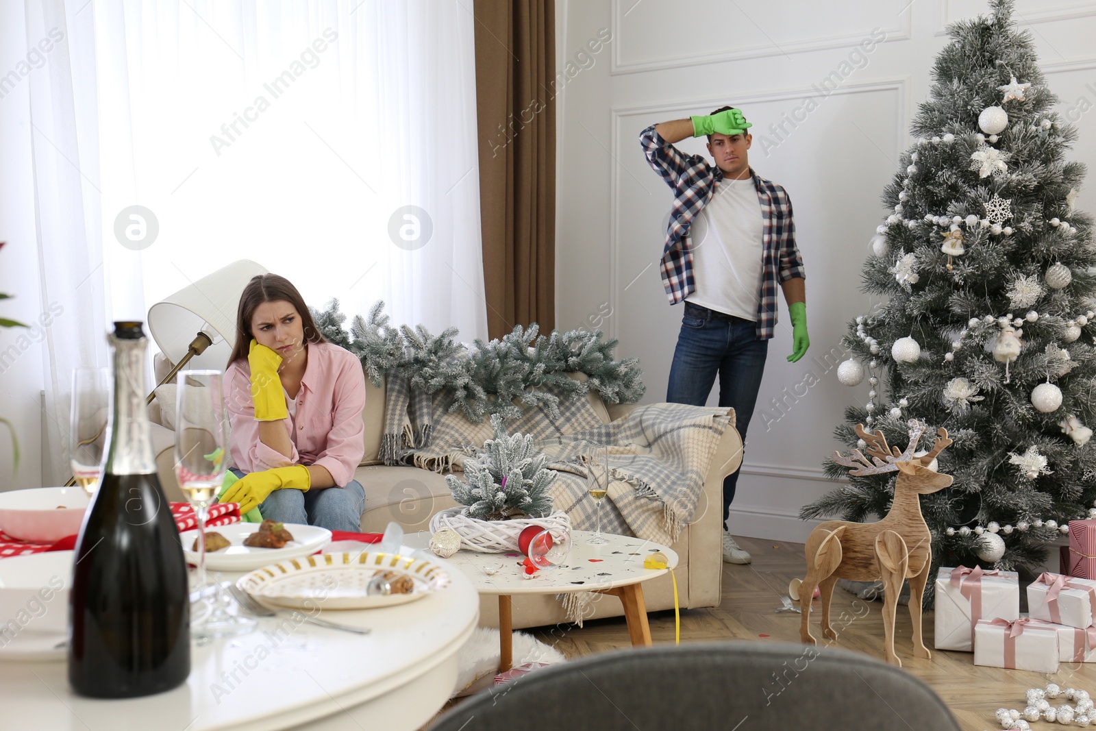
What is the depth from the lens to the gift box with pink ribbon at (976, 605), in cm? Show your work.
Edge pixels: (935, 607), (1019, 607)
Actual size across the line of sight ≈ 22.2 cm
Apparent size = 1019 - 935 = 84 px
Focal length ≈ 840 px
Distance from the camera = focal length × actual size / apparent size = 840 × 22.2 / 84 = 222.0 cm
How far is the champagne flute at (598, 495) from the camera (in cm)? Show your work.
Edge pixels: (598, 445), (597, 544)
Actual size across the line of sight ≈ 19.1 cm
Apparent size = √((598 - 597)² + (544 - 445)²) = 99 px
Distance from the camera = focal length × actual size / apparent size = 840 × 19.1 / 99 = 162.1 cm
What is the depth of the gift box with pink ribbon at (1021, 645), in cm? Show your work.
Edge pixels: (974, 638), (1058, 648)
Actual size across the line of sight ≈ 21.2 cm
Apparent size = √((1058 - 974)² + (648 - 638)²) = 85 px
Distance from the camera = focal length × actual size / apparent size = 840 × 21.2 / 85 = 209.5 cm
